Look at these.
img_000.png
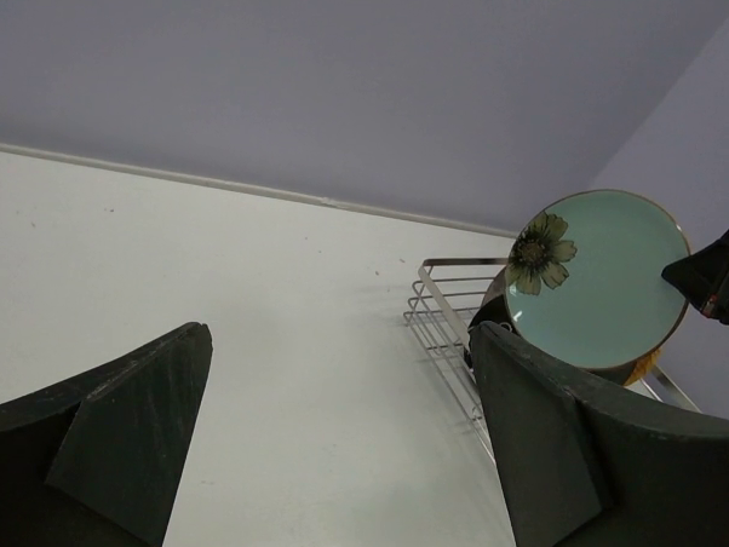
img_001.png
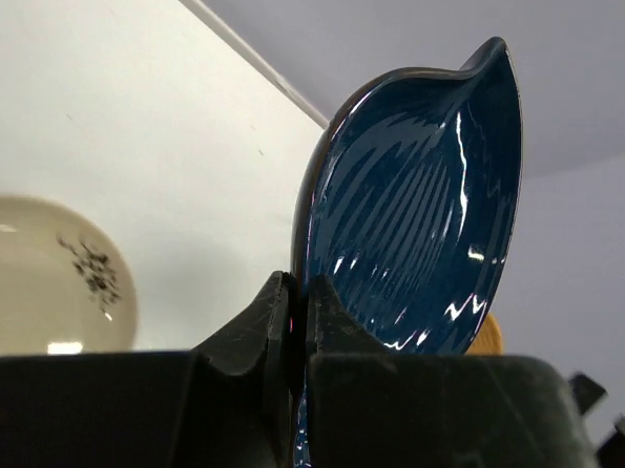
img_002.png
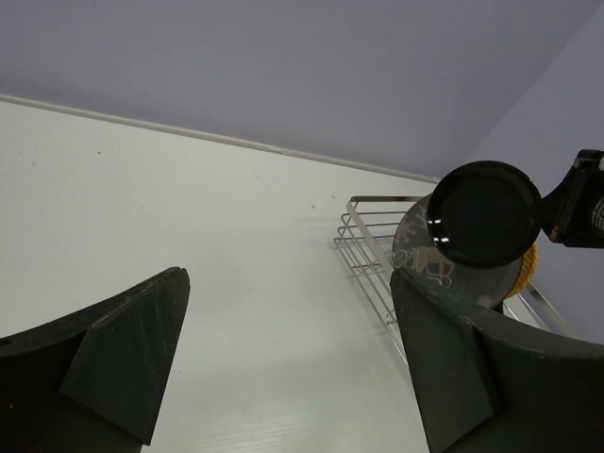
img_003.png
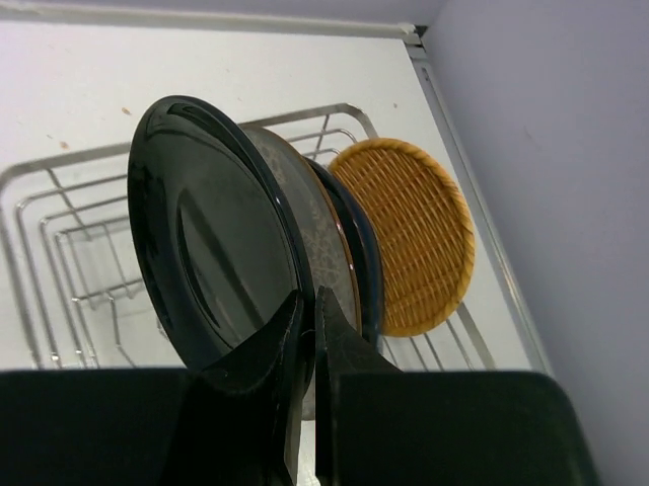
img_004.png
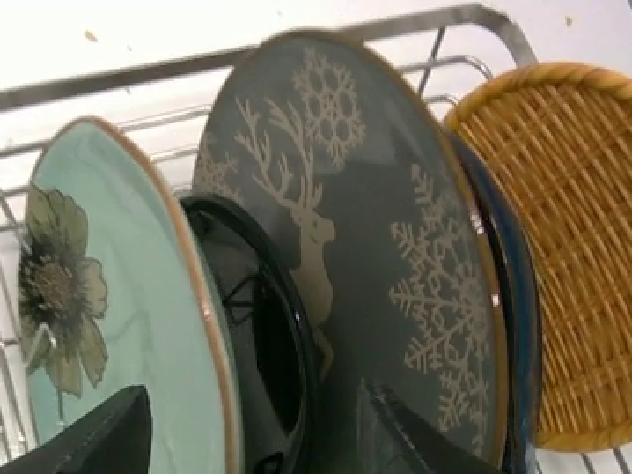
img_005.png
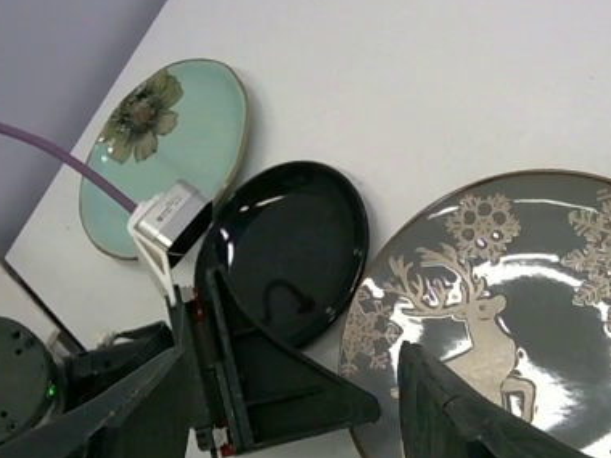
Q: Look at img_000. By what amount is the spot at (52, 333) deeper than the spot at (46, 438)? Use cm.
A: 38 cm
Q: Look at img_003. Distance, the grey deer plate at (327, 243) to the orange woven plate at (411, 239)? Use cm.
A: 18 cm
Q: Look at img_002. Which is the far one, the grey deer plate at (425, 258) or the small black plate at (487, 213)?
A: the grey deer plate
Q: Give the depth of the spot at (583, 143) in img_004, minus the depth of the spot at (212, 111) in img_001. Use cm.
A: -14 cm
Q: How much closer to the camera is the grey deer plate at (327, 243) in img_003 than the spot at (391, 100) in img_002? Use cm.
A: 64 cm
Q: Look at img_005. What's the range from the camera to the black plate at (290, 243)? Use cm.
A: 47 cm
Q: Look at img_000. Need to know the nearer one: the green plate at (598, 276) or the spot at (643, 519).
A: the spot at (643, 519)
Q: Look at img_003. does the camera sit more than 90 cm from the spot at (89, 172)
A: no
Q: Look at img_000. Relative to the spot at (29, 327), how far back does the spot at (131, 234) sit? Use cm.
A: 14 cm
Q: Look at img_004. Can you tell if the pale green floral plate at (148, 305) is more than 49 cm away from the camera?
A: no
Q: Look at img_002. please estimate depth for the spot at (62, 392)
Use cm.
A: 7 cm
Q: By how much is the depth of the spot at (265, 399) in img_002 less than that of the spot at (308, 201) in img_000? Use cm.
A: 39 cm
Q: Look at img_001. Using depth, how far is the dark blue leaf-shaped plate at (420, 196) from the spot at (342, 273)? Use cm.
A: 5 cm
